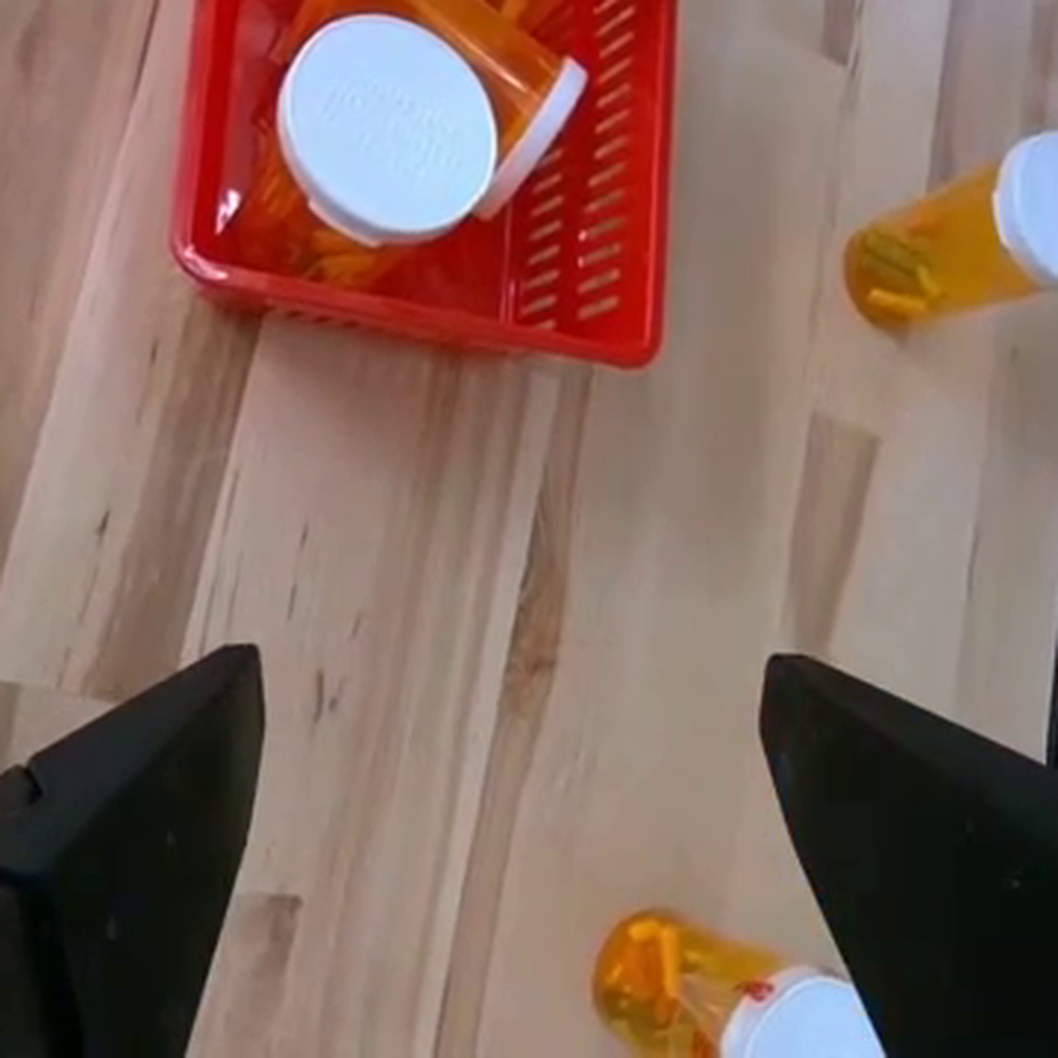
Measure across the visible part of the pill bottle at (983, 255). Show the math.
Real size ~ 3.8 cm
Edges: (964, 177), (995, 299)
Size in pixels = sqrt((995 - 964)**2 + (299 - 177)**2) = 126 px
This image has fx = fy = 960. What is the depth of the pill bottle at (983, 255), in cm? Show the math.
Distance from the camera = focal length * real size / size in pixels = 960 * 3.8 / 126 = 29.0 cm
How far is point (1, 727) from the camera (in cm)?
21.8
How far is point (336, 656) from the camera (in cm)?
25.0
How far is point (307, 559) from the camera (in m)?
0.248
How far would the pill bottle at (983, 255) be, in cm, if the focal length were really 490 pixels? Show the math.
Distance from the camera = focal length * real size / size in pixels = 490 * 3.8 / 126 = 14.8 cm
